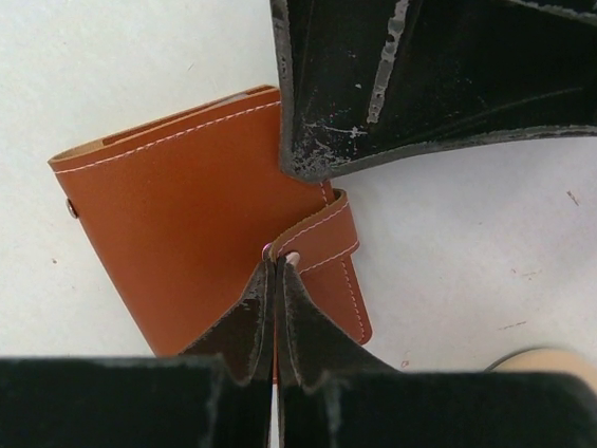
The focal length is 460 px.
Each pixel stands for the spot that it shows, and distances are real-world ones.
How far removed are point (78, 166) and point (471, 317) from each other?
0.179 metres

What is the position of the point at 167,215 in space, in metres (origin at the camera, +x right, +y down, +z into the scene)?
(-0.040, -0.003, 0.139)

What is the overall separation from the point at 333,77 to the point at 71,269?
0.111m

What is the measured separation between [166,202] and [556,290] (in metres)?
0.190

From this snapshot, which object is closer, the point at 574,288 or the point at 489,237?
the point at 489,237

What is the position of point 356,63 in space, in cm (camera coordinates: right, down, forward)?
(1.2, -3.4, 9.8)

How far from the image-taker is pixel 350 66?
9.9cm

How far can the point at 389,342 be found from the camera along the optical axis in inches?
8.20

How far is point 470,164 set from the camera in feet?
0.590

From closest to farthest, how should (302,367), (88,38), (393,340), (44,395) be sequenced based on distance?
1. (44,395)
2. (302,367)
3. (88,38)
4. (393,340)

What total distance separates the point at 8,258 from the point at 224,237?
72 mm

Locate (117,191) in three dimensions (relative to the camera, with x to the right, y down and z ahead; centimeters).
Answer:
(-5.3, -1.0, 13.2)

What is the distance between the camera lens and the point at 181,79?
13.8cm

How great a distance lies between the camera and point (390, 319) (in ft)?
0.665

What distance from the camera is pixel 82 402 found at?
0.031 metres

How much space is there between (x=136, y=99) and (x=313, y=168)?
59 millimetres

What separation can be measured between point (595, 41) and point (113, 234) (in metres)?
0.127

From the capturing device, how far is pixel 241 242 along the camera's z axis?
15.0 cm

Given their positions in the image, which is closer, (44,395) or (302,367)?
(44,395)

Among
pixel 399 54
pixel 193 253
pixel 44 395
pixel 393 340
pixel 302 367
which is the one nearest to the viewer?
pixel 44 395

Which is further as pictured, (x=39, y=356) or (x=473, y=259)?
(x=473, y=259)

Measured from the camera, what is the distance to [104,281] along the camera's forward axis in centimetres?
15.8

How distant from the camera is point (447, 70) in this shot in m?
0.092
